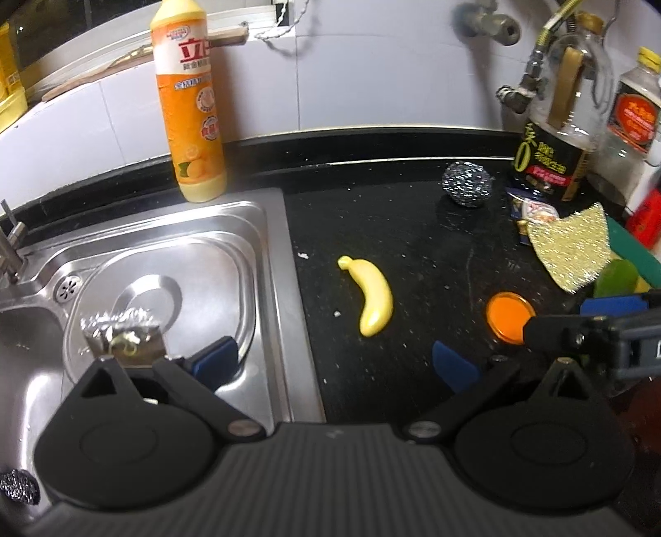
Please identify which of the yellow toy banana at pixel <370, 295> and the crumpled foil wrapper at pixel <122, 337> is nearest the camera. crumpled foil wrapper
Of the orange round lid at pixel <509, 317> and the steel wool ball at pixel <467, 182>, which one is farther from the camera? steel wool ball
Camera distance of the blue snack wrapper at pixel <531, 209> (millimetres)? 293
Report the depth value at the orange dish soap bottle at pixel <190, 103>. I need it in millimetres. 234
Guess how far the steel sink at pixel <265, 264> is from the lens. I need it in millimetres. 256
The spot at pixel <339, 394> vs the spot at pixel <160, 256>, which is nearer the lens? spot at pixel <339, 394>
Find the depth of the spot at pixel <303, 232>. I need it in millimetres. 286
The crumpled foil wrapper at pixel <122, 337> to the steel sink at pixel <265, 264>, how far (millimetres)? 142
